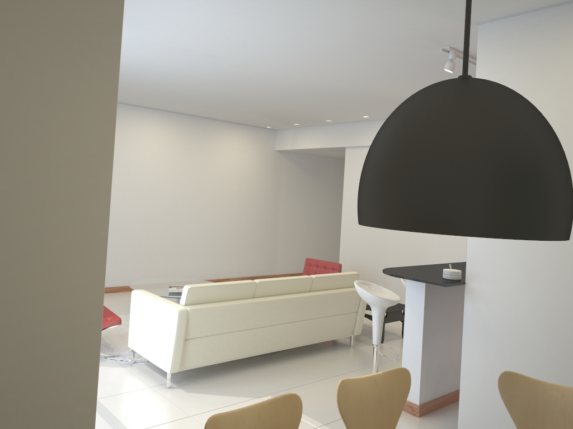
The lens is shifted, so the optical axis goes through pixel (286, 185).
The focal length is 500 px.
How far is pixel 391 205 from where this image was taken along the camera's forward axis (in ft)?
4.24

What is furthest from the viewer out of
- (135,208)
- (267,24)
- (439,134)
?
(135,208)

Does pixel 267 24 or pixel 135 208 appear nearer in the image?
pixel 267 24

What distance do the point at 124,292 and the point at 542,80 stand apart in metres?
7.17

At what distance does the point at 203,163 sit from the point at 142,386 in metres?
5.45

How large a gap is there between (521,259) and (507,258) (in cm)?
10

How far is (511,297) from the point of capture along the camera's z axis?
11.4ft

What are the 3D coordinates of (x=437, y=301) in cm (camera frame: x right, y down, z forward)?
(132, 101, 430)

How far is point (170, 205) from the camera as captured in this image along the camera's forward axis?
353 inches

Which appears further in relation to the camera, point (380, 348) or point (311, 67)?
point (380, 348)

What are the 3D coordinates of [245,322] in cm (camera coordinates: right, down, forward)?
(-40, 134, 483)

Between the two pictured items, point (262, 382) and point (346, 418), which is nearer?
point (346, 418)

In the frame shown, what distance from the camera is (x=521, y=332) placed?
11.2ft

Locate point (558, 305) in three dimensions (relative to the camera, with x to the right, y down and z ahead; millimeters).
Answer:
(1786, 792, 3249)

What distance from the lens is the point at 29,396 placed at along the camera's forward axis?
213 cm

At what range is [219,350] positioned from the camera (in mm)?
4704

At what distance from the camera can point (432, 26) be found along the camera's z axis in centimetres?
392

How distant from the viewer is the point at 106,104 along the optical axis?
2.33m

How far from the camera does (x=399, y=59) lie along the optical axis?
16.0 feet

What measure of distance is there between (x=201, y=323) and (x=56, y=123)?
2.78m

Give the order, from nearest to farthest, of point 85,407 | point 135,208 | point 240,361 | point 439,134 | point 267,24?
point 439,134 → point 85,407 → point 267,24 → point 240,361 → point 135,208

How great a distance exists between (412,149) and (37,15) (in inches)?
68.8

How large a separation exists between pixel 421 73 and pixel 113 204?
5.47m
